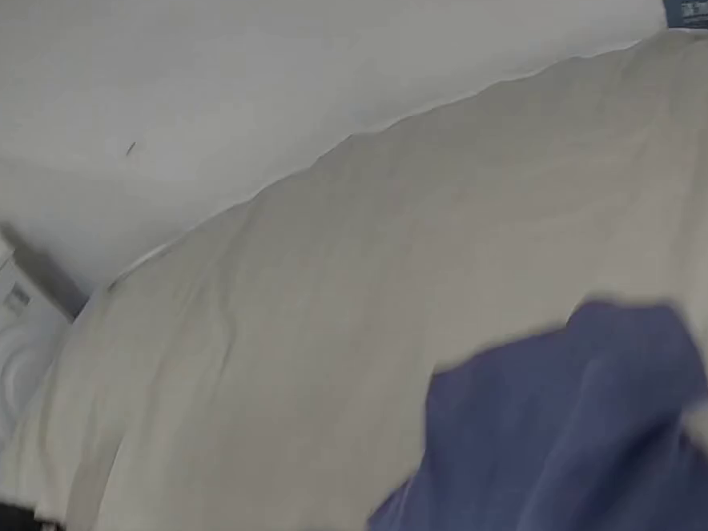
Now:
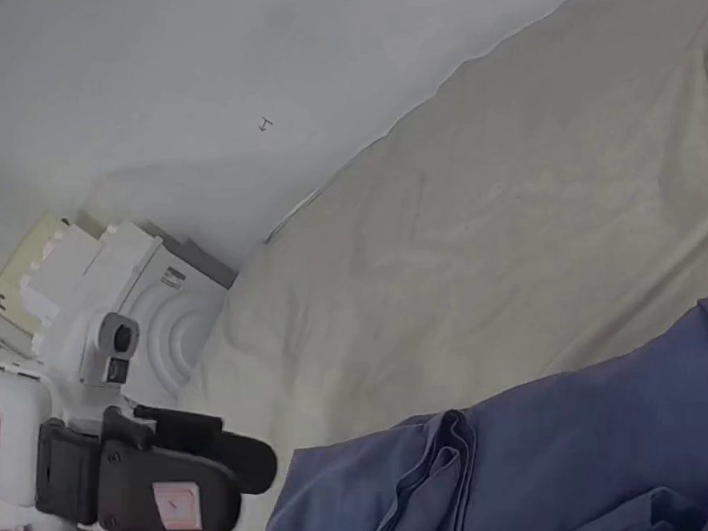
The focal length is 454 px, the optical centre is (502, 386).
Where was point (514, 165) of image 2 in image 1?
[314, 442]
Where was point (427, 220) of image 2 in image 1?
[208, 458]
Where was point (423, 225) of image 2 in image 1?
[203, 463]
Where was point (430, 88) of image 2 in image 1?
[315, 150]
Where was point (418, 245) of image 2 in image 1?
[190, 503]
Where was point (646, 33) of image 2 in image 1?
[569, 228]
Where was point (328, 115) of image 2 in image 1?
[199, 155]
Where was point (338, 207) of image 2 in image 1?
[164, 305]
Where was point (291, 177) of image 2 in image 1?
[150, 213]
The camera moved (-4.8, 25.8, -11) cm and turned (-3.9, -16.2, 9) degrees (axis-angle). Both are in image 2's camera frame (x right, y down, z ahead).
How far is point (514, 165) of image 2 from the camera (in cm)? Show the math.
In image 1: (314, 442)
Lens distortion: too large to triangulate
Depth by eye ≈ 43.2 cm
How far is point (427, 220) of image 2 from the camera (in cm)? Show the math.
In image 1: (208, 458)
Lens distortion: too large to triangulate
Depth by eye ≈ 49.8 cm
